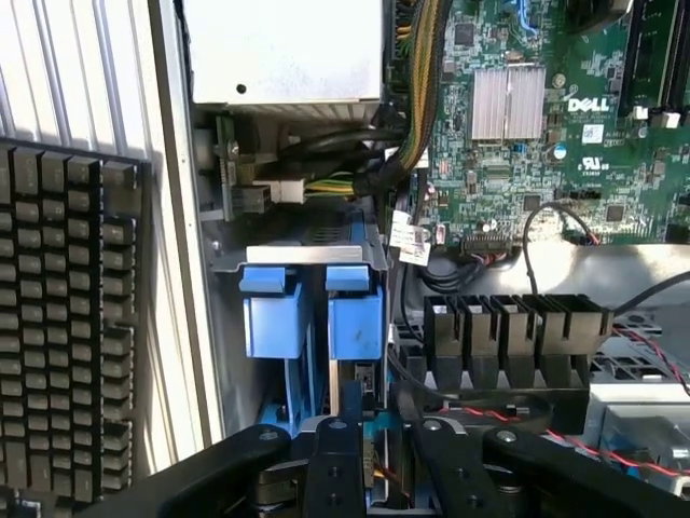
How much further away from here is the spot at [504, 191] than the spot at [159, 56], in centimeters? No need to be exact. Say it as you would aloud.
Sixteen centimetres
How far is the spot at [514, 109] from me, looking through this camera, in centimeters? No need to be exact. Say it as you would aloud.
Twenty-seven centimetres
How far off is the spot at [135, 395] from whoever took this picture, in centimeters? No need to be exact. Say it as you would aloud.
Thirty-five centimetres
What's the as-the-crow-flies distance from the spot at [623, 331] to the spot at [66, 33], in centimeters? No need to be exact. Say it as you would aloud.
Forty-five centimetres
